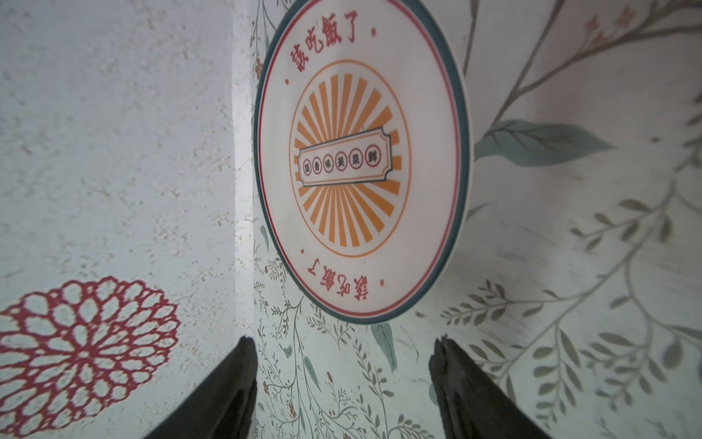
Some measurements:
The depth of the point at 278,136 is 19.9 centimeters.
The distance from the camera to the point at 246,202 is 31.7 centimeters.
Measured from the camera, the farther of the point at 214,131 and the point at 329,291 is the point at 214,131.
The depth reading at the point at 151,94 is 23.3 centimeters.
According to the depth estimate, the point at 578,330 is 8.7 centimeters from the camera.
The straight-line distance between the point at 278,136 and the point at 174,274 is 22.4 centimeters.
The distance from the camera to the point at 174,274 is 29.8 centimeters.
